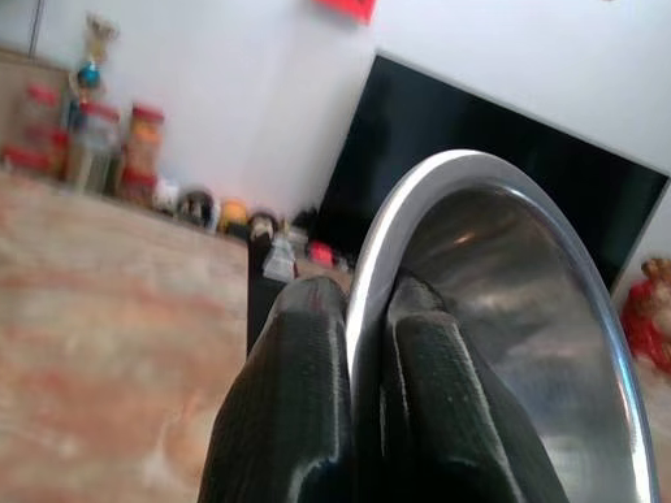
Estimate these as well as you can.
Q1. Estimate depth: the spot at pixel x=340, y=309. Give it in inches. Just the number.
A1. 3.2

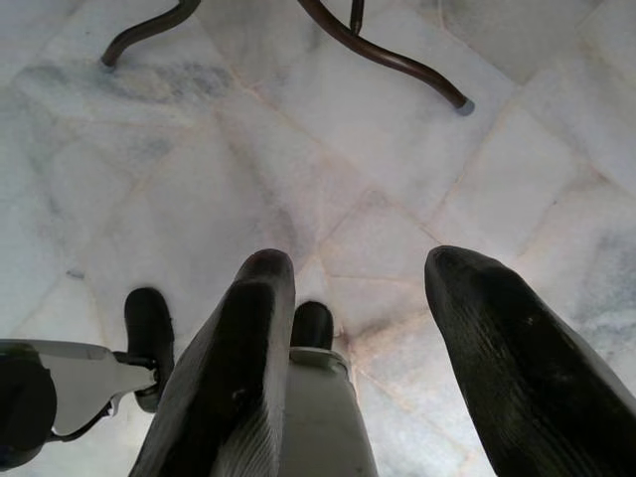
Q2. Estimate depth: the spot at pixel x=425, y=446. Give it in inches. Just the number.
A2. 24.4

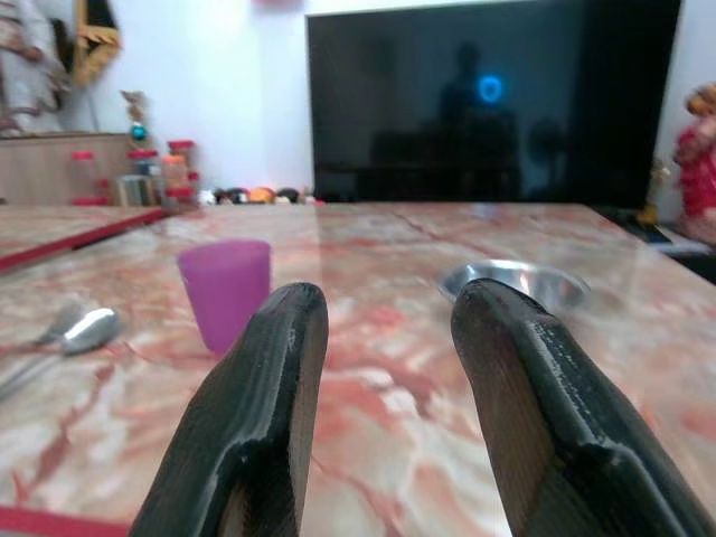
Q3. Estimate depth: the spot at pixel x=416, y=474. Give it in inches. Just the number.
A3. 9.7

